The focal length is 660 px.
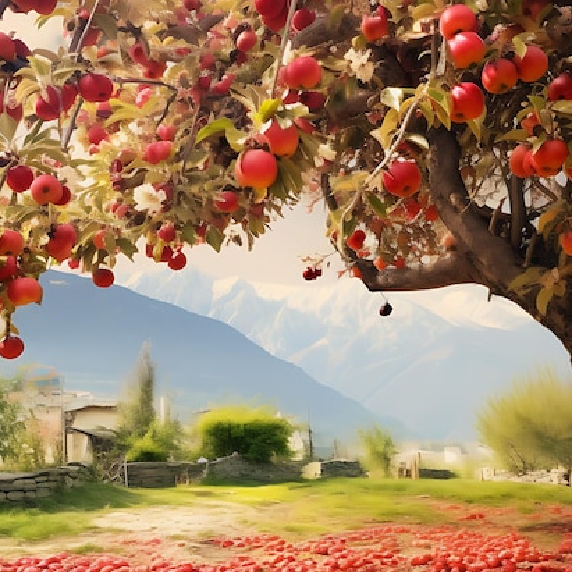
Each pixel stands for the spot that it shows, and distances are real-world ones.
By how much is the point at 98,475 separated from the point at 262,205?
6.77 m

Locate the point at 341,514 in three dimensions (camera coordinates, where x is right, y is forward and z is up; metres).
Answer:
(0.51, 6.06, -2.07)

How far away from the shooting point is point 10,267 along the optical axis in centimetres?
152

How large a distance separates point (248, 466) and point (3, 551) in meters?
5.94

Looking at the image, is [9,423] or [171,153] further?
[9,423]

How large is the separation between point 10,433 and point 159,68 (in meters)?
6.44

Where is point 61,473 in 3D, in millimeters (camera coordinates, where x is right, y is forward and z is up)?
(-2440, 7566, -2057)

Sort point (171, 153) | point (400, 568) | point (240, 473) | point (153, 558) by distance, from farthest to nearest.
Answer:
point (240, 473)
point (153, 558)
point (400, 568)
point (171, 153)

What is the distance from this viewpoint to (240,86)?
5.77 feet

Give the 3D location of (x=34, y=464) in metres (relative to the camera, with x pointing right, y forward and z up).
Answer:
(-2.93, 8.09, -2.08)

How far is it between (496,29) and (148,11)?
3.34 feet

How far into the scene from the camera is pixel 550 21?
74.1 inches

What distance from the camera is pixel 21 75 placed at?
1.61m

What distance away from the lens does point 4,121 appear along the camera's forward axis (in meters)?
1.51

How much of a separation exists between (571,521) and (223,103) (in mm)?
4197

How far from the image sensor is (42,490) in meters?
7.10

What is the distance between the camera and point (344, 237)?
1576 millimetres

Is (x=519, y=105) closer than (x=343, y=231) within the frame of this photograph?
No

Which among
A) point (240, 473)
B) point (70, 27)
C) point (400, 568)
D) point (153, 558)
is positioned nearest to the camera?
point (70, 27)

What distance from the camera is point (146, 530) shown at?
17.9 feet

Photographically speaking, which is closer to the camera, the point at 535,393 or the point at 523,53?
the point at 523,53

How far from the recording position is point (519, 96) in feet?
8.14

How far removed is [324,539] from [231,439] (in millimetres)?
6153
